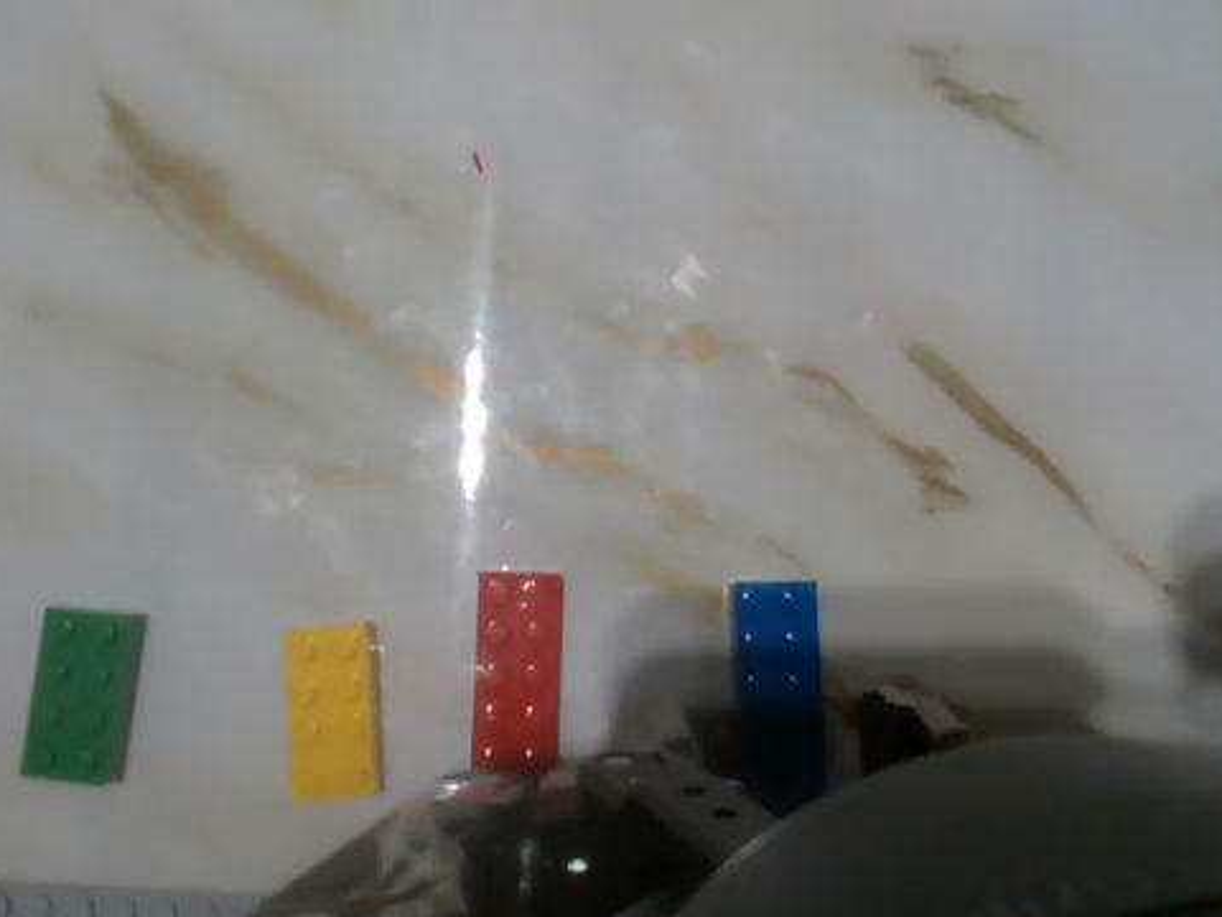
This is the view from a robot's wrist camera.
If every pixel's x is replaced by the image width minus x, which side of the green block near (85, 683) does the yellow brick near (334, 729) land on, left or right?
=> left
Within the frame, could more equal-width items be lined up side by side to the right of the yellow brick near (334, 729) than to its left?
=> yes
To move the green block near (85, 683) farther from the frame's centre, would a left or right pan of the camera help?
=> right
